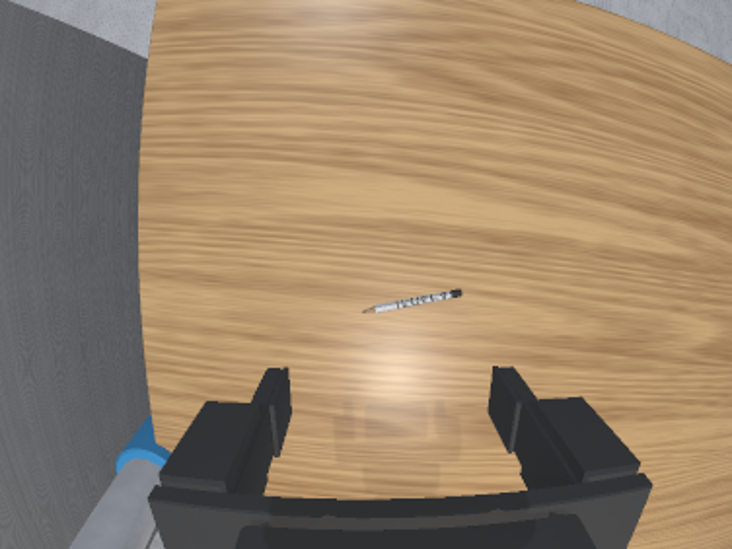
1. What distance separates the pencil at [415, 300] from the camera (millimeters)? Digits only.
403
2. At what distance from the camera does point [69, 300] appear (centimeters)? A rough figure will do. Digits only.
60
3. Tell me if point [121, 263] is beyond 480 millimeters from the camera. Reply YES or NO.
YES
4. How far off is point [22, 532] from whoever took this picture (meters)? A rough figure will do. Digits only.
0.43
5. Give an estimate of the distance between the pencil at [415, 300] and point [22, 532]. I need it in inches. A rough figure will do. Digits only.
25
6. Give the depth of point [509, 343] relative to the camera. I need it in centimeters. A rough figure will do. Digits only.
42
